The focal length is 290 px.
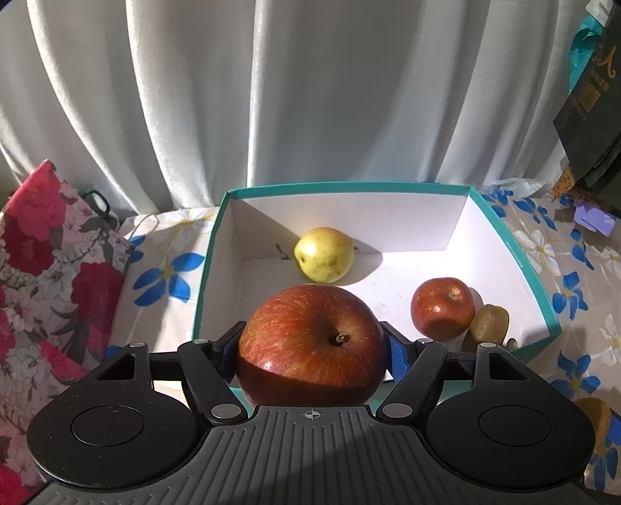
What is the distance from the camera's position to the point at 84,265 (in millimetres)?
271

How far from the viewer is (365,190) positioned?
0.998ft

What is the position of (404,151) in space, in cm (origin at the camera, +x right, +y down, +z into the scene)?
(15.8, -17.8, 45.0)

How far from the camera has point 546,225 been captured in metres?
0.428

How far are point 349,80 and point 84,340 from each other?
1.526ft

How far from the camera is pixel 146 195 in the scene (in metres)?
0.422

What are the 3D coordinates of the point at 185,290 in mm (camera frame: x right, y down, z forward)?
(-154, 41, 334)

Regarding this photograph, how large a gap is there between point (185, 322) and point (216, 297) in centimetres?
9.6

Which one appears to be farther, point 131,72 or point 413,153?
point 413,153

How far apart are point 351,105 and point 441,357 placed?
38.1 centimetres

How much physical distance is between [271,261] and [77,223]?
0.865ft

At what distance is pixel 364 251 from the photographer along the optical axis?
369mm

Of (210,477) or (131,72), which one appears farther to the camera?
(131,72)

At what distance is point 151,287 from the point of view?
33.6cm

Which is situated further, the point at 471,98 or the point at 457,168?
the point at 457,168

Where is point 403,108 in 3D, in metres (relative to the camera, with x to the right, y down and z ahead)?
(0.142, -0.228, 0.390)

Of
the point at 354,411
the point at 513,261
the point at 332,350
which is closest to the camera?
the point at 354,411

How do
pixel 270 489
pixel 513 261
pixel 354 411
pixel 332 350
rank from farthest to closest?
pixel 513 261 → pixel 332 350 → pixel 354 411 → pixel 270 489

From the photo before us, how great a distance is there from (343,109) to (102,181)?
398mm

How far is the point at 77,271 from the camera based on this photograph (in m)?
0.260

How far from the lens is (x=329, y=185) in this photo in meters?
0.299

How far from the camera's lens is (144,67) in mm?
246

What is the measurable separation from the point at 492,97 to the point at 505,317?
0.363 m
